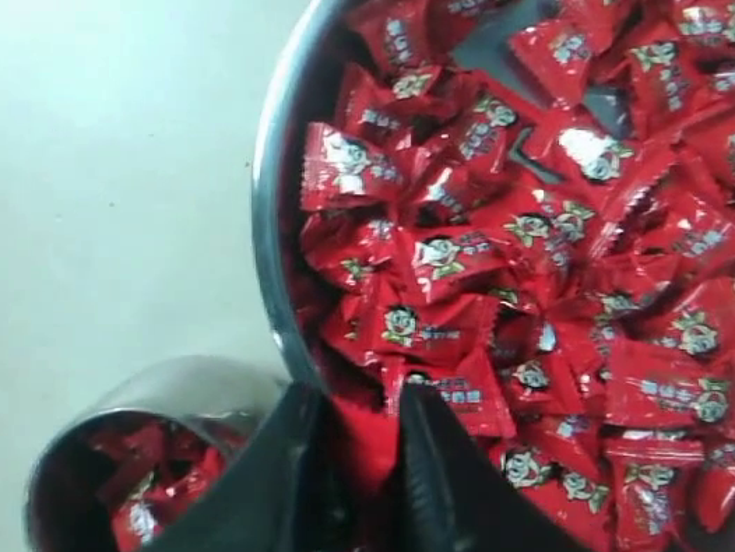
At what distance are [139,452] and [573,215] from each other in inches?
6.27

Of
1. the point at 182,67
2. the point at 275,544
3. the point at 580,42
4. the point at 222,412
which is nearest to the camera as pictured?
the point at 275,544

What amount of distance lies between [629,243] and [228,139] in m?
0.152

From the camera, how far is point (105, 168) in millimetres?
271

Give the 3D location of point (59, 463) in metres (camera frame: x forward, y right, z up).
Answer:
(0.204, -0.090, -0.054)

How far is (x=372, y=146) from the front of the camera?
226 mm

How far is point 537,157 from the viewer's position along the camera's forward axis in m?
0.239

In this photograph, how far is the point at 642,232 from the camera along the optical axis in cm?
23.7

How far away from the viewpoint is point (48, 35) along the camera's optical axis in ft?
0.886

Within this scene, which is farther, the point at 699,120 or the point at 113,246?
the point at 113,246

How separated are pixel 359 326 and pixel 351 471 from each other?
0.428 ft

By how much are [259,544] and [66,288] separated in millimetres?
234

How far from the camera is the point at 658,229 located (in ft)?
0.761

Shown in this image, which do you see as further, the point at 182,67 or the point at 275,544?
the point at 182,67

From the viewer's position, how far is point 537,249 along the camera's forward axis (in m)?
0.218

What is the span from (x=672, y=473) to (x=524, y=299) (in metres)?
0.070

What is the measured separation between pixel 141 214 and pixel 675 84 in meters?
0.198

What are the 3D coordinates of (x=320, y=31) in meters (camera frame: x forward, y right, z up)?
(0.219, -0.015, 0.079)

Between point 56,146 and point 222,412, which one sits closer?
point 222,412

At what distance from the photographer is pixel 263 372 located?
266 mm

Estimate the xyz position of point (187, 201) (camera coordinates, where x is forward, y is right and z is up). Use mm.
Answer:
(268, -70, 29)

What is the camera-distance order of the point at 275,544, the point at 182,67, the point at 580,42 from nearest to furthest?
the point at 275,544
the point at 580,42
the point at 182,67

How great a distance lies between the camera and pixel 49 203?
0.275 metres
